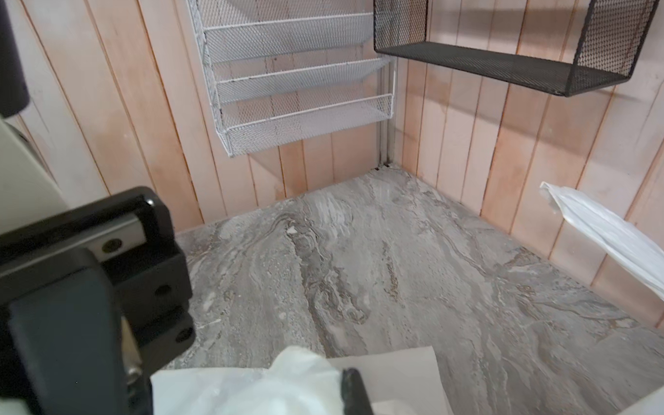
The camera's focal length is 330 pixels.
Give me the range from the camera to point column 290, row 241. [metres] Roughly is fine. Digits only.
0.57
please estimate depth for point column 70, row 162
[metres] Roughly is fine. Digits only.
0.57
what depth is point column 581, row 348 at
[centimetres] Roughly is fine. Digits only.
36
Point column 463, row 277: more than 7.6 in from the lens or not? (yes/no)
Yes.
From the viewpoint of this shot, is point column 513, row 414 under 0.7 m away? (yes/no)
Yes.
